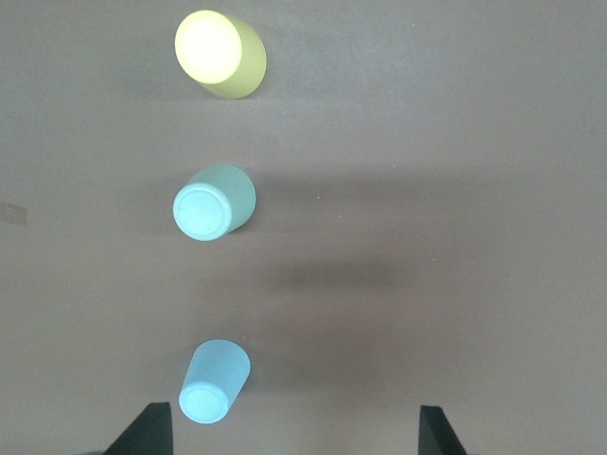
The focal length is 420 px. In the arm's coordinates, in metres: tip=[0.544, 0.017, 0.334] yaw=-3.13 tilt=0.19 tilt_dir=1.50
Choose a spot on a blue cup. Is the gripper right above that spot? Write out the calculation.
Blue cup: at (217, 201)
Spot straight below the gripper: (319, 225)
Error right in the image ~ -0.090 m
Error up in the image ~ 0.044 m
Image right, in the arm's axes = (cos(yaw), sin(yaw)) = (cos(-3.13), sin(-3.13)) = (-1.000, -0.012)
Image up, in the arm's axes = (-sin(yaw), cos(yaw)) = (0.012, -1.000)
Move = error right * image right + error up * image up = -0.090 * (-1.000, -0.012) + 0.044 * (0.012, -1.000) = (0.091, -0.043) m
Goal = tip + move = (0.544, 0.017) + (0.091, -0.043) = (0.635, -0.026) m
Length of the move = sqrt(0.091**2 + (-0.043)**2) = 0.101 m
Lined up (within 0.02 m)? 0.101 >= 0.02, so no
